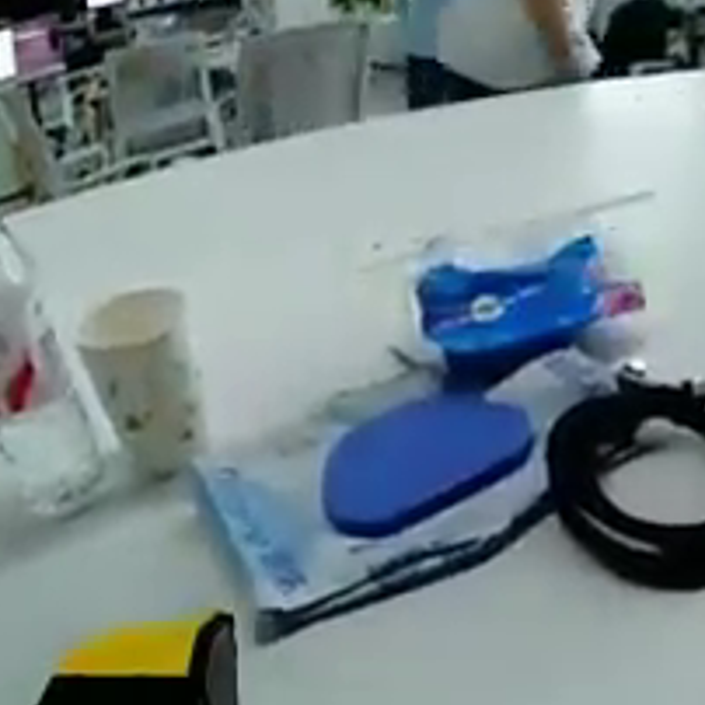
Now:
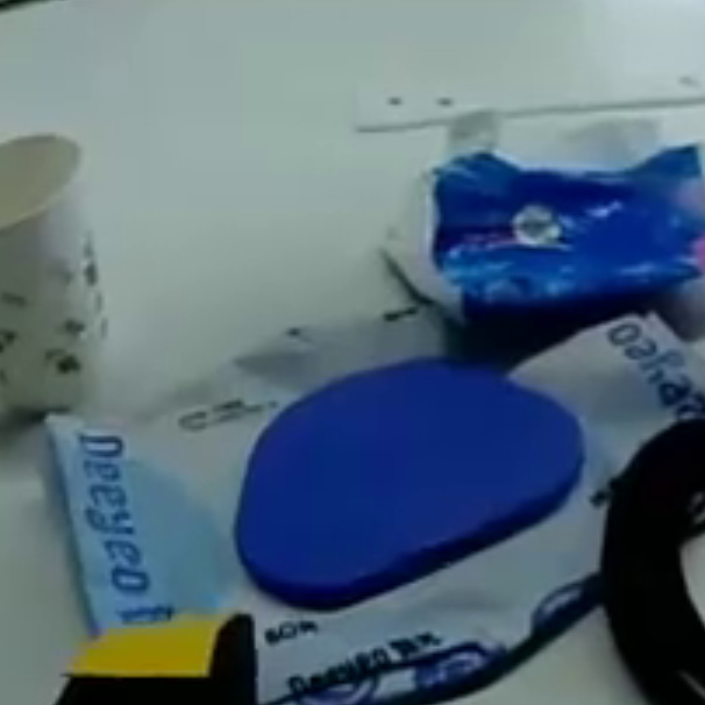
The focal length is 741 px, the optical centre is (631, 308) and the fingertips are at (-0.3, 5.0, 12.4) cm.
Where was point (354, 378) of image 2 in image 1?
[385, 413]
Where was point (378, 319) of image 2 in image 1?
[392, 379]
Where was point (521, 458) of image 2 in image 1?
[496, 440]
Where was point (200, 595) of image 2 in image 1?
[304, 540]
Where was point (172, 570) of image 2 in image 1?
[285, 530]
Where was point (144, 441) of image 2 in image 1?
[254, 468]
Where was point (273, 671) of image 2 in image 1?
[357, 567]
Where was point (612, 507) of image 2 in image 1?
[548, 453]
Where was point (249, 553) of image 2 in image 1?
[333, 512]
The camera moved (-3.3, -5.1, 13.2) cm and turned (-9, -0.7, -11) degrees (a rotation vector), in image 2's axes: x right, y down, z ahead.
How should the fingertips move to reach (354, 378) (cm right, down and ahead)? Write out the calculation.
Match in image 1: (385, 413)
Lens distortion: noticeable, but triangulation still works here
With the camera's turn undone = (385, 413) rotated by (9, 0.7, 11) degrees = (392, 249)
Parallax in y = 249 - 378 = -129 px
Pixels from centre = 249 - 308 = -59 px
Depth = (focal length × move down - pixels from centre × move ahead) / parallax = (741 × (-5.1) - (-59) × 13.2) / (-129) = (-3779.1 - (-778.8)) / (-129) = -3000.3 / (-129) = 23.3 cm
Right of the camera ≈ -9.2 cm
Down from the camera ≈ 2.3 cm
From the fingertips = (right, down, depth) - fingertips = (-9.2, 2.3, 23.3) - (-0.3, 5.0, 12.4) = (-8.9, -2.7, 10.9) cm
Between the fingers? no
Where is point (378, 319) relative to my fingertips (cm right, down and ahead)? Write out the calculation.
Match in image 1: (392, 379)
Lens distortion: small
With the camera's turn undone = (392, 379) rotated by (9, 0.7, 11) degrees = (403, 217)
Parallax in y = 217 - 319 = -102 px
Pixels from centre = 217 - 308 = -91 px
Depth = (focal length × move down - pixels from centre × move ahead) / parallax = (741 × (-5.1) - (-91) × 13.2) / (-102) = (-3779.1 - (-1201.2)) / (-102) = -2577.9 / (-102) = 25.3 cm
Right of the camera ≈ -9.0 cm
Down from the camera ≈ 0.4 cm
From the fingertips = (right, down, depth) - fingertips = (-9.0, 0.4, 25.3) - (-0.3, 5.0, 12.4) = (-8.7, -4.6, 12.9) cm
Between the fingers? no
